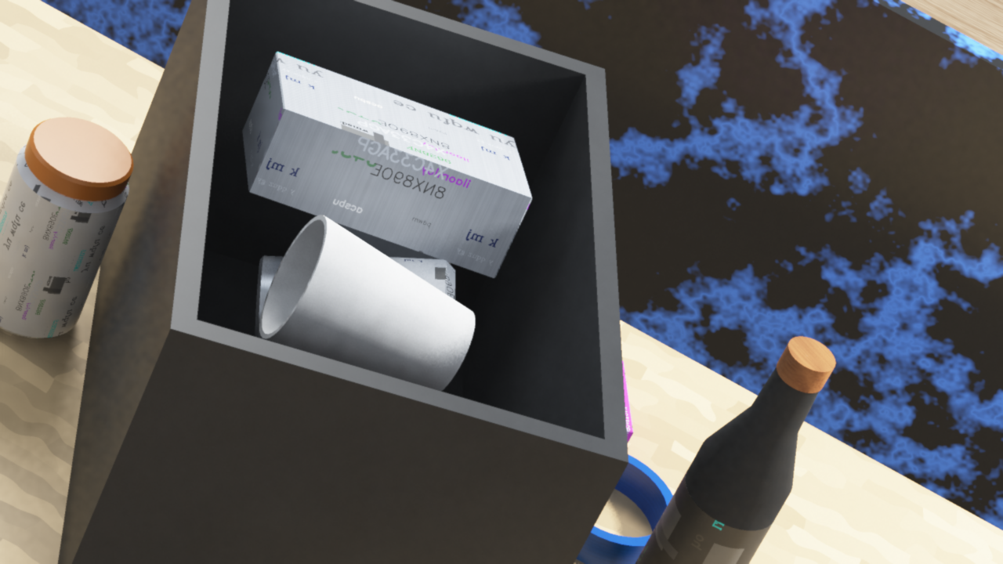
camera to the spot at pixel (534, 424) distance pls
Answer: Somewhere near 1.78 meters.
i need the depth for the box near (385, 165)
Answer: Somewhere near 1.93 meters.
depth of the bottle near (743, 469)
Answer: I'd say 1.93 meters.
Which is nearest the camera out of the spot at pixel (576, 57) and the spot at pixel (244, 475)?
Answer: The spot at pixel (244, 475) is closer.
